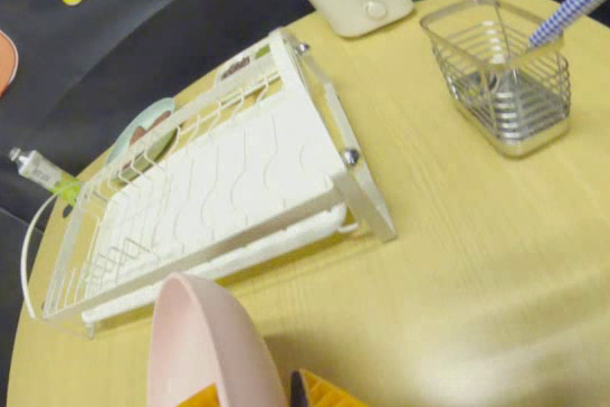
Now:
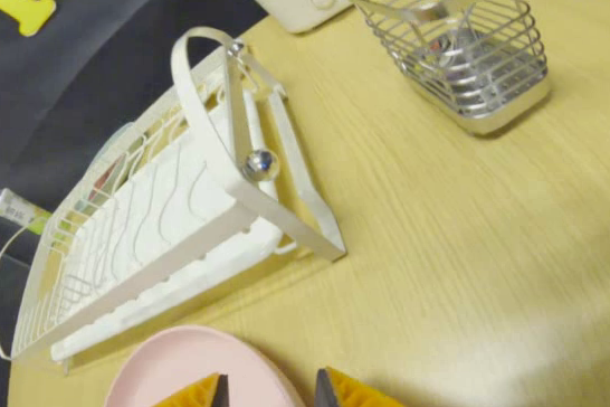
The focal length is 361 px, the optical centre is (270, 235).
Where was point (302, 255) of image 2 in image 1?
[357, 234]
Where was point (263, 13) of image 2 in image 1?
[311, 12]
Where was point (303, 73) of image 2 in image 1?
[352, 76]
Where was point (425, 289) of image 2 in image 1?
[459, 271]
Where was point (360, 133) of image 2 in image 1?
[409, 140]
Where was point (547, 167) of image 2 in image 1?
[559, 188]
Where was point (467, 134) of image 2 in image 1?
[498, 153]
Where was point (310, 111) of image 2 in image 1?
[361, 113]
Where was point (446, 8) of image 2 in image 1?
[510, 63]
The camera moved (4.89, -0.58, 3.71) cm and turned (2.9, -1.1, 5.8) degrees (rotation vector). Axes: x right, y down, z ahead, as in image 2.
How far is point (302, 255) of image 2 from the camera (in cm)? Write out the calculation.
Match in image 1: (357, 234)
Lens distortion: small
Without the rotation = (357, 234) rotated by (-2.9, 1.1, -5.8) degrees = (365, 243)
Shift in x = 365 - 302 = 63 px
Pixels from centre = 365 - 270 = 95 px
Depth = (focal length · move right - pixels from centre · move ahead) / shift = (361 · 4.89 - 95 · 3.71) / 63 = (1765.29 - 352.45) / 63 = 1412.84 / 63 = 22.4 cm
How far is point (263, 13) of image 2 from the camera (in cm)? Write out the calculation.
Match in image 1: (311, 12)
Lens distortion: too large to triangulate
Depth by eye ≈ 60.1 cm
